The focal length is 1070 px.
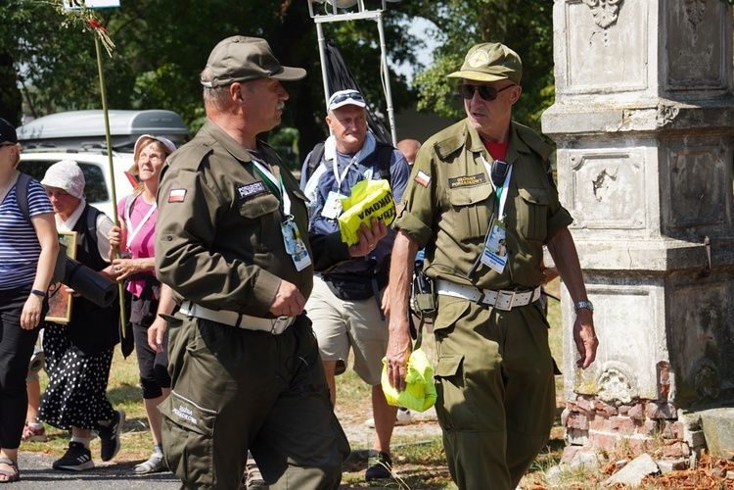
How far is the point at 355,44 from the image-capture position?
26812mm

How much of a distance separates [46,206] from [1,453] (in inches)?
60.5

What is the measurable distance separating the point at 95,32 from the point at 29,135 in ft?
40.4

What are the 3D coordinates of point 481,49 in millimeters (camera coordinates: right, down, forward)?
(497, -852, 4660)

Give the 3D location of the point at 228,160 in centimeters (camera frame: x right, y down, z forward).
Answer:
(-50, -31, 386)

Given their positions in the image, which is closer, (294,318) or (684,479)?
(294,318)

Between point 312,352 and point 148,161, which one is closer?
point 312,352

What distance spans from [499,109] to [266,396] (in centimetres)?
163

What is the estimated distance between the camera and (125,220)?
689 cm

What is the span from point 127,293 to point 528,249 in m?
3.86

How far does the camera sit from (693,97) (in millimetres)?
5812

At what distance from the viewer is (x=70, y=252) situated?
6.95 m

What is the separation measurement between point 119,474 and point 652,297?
3470 millimetres

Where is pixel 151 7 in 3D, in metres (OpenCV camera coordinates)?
(-4.82, -5.30, 23.86)

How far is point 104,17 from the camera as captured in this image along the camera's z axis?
23062 mm

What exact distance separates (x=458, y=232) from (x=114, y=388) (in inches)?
235

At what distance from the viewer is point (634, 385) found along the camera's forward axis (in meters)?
5.86

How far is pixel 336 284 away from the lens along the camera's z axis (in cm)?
628

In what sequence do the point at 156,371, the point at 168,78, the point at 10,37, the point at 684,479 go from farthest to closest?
the point at 168,78
the point at 10,37
the point at 156,371
the point at 684,479

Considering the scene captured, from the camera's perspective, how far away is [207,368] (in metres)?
3.86

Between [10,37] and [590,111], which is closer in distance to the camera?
[590,111]

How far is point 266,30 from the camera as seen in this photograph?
23.9 meters

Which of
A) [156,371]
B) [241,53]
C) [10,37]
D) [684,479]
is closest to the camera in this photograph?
[241,53]
